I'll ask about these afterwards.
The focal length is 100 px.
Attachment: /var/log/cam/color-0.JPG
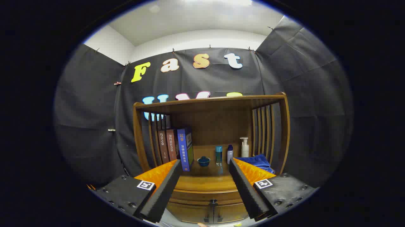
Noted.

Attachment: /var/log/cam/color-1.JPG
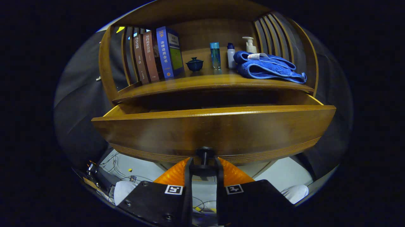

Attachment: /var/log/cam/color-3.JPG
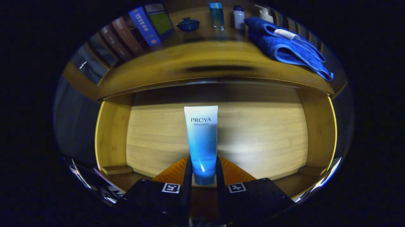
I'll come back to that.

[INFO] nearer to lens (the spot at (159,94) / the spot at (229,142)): The spot at (229,142)
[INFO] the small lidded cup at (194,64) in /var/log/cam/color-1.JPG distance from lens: 39.1 centimeters
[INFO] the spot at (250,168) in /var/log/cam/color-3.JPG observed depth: 21.2 centimeters
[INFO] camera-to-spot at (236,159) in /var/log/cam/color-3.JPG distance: 22.4 centimeters
